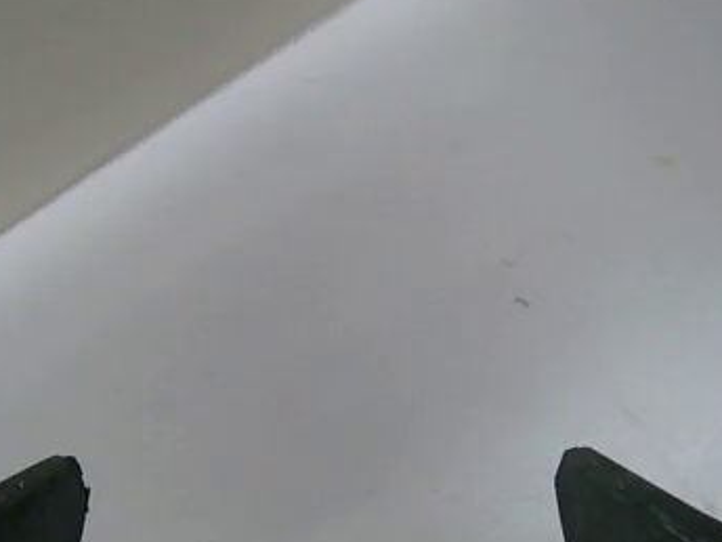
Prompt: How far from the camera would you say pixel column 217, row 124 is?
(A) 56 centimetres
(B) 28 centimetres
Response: A

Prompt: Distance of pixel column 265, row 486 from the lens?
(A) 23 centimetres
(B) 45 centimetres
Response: B

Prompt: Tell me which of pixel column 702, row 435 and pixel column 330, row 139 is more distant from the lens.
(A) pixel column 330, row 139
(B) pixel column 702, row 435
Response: A

